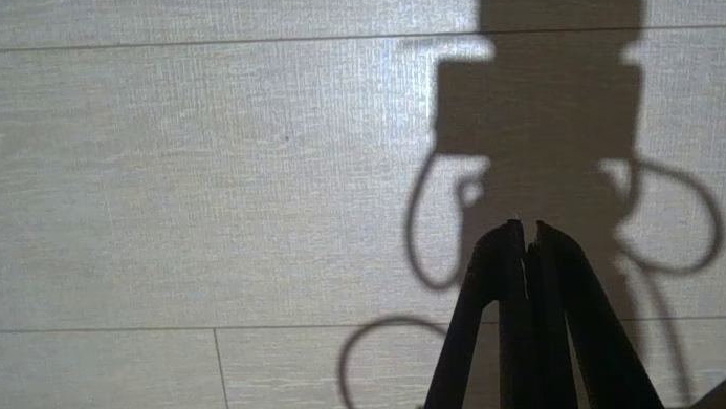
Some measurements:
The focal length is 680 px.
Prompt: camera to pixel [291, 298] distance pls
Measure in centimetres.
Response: 49.5 centimetres

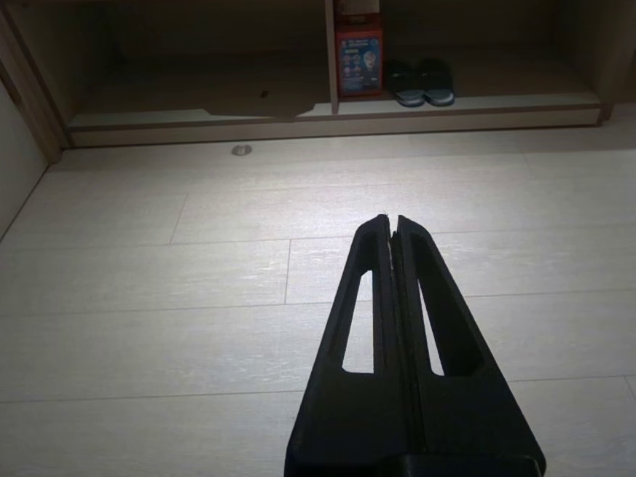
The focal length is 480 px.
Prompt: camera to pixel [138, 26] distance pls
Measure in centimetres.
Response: 172.0 centimetres

